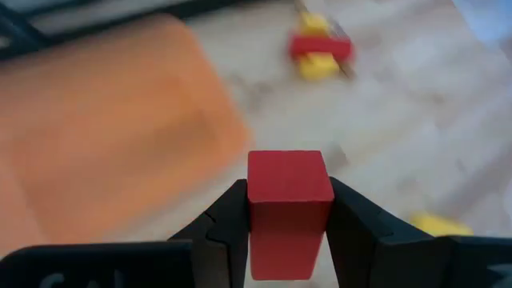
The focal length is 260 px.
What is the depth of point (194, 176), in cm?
25.1
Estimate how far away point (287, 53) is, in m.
0.311
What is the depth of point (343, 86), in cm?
32.2
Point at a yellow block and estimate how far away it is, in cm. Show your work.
Pixel: (318, 66)
Opposite edges: (298, 66), (338, 66)
Size in pixels = 338 - 298 = 40 px
Real size ≈ 4.6 cm
Distance from the camera = focal length × real size / size in pixels = 260 × 4.6 / 40 = 29.9 cm
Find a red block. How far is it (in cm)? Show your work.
Pixel: (290, 194)
Opposite edges: (250, 215), (328, 215)
Size in pixels = 328 - 250 = 78 px
Real size ≈ 2.7 cm
Distance from the camera = focal length × real size / size in pixels = 260 × 2.7 / 78 = 9.0 cm
